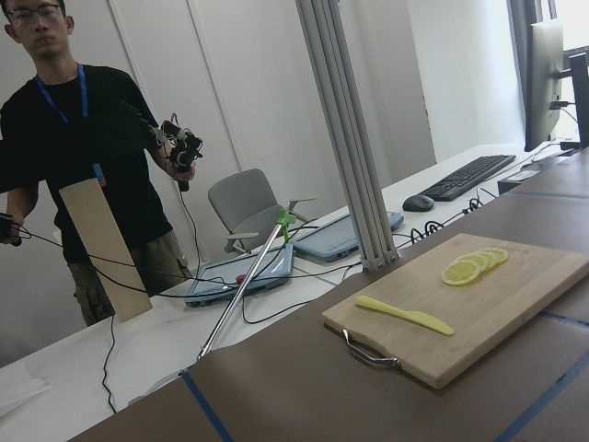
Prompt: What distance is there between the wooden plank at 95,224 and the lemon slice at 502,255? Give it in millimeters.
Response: 967

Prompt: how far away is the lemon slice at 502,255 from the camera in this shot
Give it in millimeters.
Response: 673

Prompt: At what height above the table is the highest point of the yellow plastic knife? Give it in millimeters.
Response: 25

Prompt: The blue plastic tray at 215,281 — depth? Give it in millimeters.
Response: 1180

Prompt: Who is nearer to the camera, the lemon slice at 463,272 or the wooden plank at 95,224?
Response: lemon slice

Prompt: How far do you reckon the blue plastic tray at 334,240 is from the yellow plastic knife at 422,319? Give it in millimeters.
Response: 659

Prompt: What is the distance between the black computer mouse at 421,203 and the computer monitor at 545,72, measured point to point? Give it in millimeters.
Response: 494

